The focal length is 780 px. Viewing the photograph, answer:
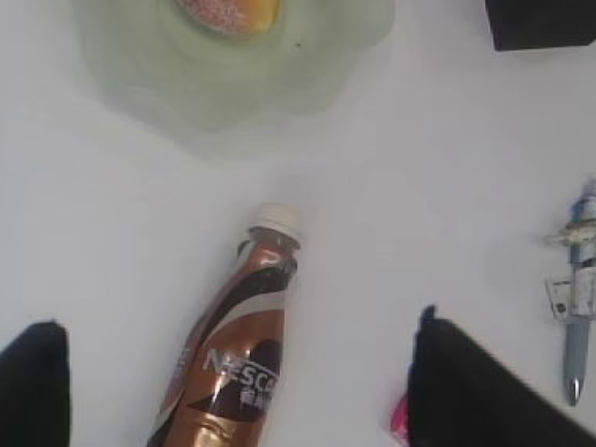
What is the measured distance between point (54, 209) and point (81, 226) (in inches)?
0.81

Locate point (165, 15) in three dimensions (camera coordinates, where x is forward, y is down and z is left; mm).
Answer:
(525, -144, 92)

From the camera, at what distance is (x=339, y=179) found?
1.712ft

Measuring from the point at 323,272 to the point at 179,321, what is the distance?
0.318 feet

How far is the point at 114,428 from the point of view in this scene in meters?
0.46

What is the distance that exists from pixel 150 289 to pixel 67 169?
9.6 centimetres

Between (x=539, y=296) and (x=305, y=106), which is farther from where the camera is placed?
(x=539, y=296)

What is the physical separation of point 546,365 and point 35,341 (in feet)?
1.50

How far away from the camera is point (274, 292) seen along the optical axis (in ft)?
1.48

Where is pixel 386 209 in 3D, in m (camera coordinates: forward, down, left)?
(0.522, -0.010, -0.058)

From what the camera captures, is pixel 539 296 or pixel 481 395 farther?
pixel 539 296

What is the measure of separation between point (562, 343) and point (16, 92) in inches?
15.29

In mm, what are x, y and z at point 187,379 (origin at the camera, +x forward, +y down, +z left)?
(429, 86, 61)

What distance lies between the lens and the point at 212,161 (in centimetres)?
51.0

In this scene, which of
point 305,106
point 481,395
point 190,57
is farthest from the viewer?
point 190,57

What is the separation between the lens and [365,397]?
19.36 inches

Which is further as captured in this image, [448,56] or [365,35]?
[448,56]

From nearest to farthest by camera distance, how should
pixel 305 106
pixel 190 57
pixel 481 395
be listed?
pixel 481 395 < pixel 305 106 < pixel 190 57

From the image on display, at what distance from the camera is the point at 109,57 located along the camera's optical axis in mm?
467

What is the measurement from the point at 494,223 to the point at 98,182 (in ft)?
0.86

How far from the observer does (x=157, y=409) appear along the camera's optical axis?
1.534 feet

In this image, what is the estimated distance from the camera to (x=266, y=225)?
46.4 cm

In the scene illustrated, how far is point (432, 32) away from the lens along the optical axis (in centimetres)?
56.0
